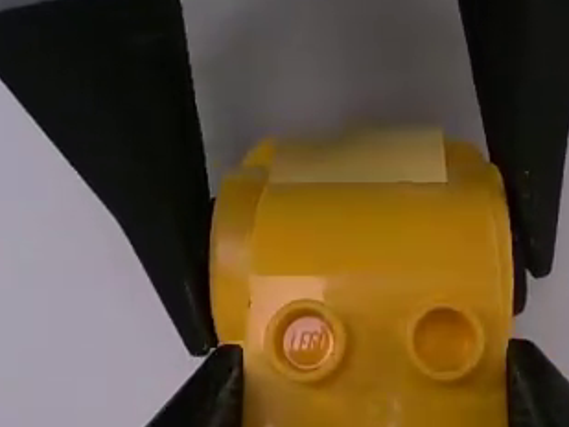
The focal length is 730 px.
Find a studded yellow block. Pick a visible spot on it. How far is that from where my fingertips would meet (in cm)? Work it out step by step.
Where the fingertips would meet: at (379, 385), depth ≈ 9.5 cm
Studded yellow block: at (361, 245), depth ≈ 9.1 cm
Ahead = object depth - fingertip depth = 9.1 - 9.5 = -0.4 cm
Right of the fingertips ≈ -0.2 cm
Down from the fingertips ≈ -1.9 cm
Total distance = sqrt(ahead^2 + right^2 + down^2) = sqrt((-0.4)^2 + (-0.2)^2 + (-1.9)^2) = 2.0 cm
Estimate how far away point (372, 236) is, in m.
0.092
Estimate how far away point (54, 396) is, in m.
0.151
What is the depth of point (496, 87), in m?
0.117
